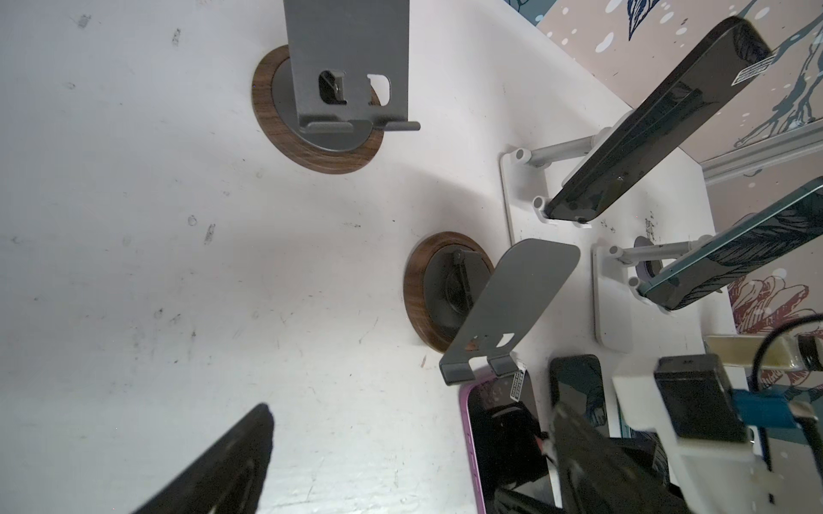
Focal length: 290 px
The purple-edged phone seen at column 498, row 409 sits 6.4 in from the gripper's fingertips.
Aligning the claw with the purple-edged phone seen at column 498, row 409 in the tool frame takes 2.7 in right and 4.6 in down.
